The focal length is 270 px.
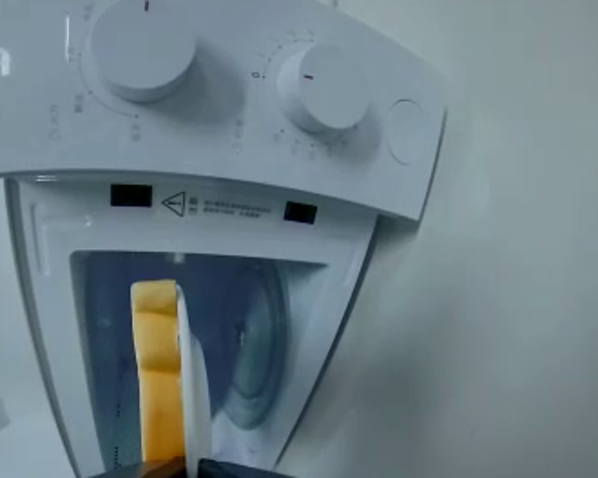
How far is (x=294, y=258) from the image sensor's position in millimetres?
194

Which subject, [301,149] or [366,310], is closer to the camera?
[301,149]

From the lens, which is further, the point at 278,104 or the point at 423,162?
the point at 423,162

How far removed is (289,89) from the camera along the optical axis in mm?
122

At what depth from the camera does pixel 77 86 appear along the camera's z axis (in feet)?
0.265

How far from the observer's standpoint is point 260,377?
0.289 metres

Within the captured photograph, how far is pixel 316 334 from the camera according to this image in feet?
0.771

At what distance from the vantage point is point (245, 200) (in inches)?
6.38

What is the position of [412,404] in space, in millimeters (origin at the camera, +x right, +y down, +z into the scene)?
(92, 114, 183)

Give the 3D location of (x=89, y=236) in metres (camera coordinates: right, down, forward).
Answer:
(-0.108, -0.008, 0.119)

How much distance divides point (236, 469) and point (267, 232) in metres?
0.133

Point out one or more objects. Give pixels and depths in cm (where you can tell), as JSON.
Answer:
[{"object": "plate", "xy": [191, 382]}, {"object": "food", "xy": [154, 375], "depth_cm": 9.0}]

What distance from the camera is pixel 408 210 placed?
0.623 feet

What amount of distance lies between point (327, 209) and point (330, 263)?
0.138ft

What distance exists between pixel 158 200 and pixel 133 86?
64 millimetres

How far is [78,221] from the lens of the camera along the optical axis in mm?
115

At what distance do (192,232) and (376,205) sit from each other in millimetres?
108

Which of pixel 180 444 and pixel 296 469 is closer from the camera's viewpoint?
pixel 180 444
